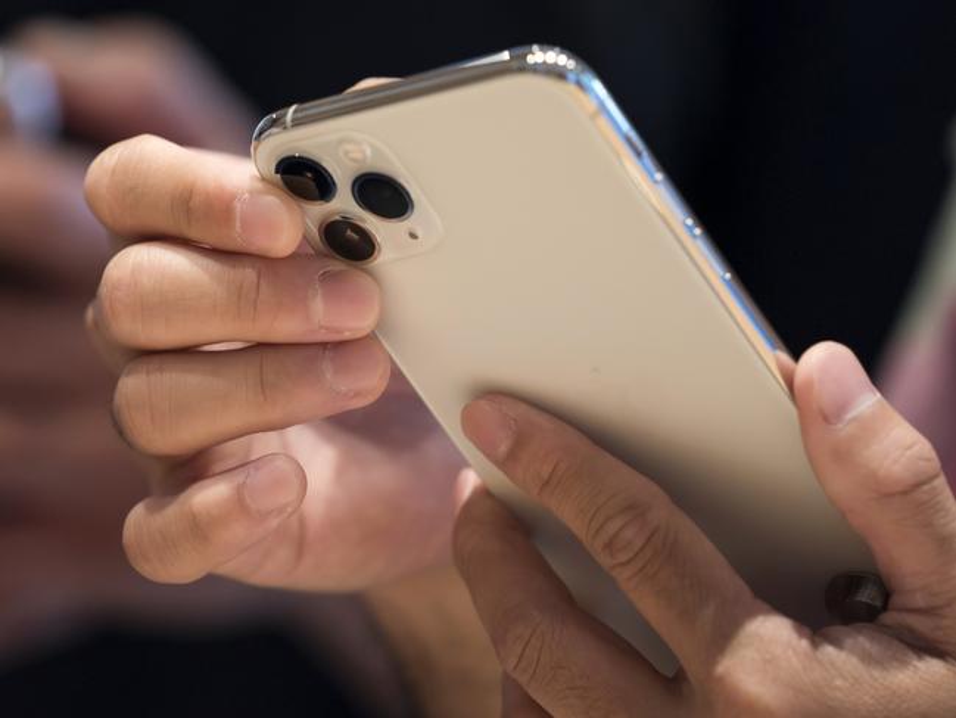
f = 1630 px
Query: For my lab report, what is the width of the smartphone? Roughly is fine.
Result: Approximately 7cm.
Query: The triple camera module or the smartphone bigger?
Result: The smartphone wins.
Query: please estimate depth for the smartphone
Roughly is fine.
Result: Depth: 35cm.
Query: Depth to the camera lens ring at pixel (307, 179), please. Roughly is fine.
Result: About 34cm from the camera.
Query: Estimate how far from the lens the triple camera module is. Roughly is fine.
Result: Around 34cm.
